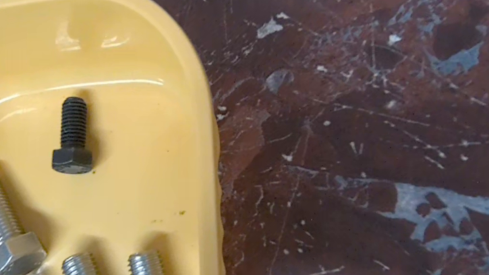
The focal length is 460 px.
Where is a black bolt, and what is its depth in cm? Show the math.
Pixel: (71, 158)
Edge pixels: (72, 96), (72, 173)
Span in the image = 173 − 96 = 77 px
Actual span ≈ 3.5 cm
Depth = focal length × actual span ÷ span in the image = 460 × 3.5 ÷ 77 = 20.9 cm
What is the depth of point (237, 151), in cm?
20.3
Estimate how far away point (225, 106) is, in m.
0.206
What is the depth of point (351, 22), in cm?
19.3
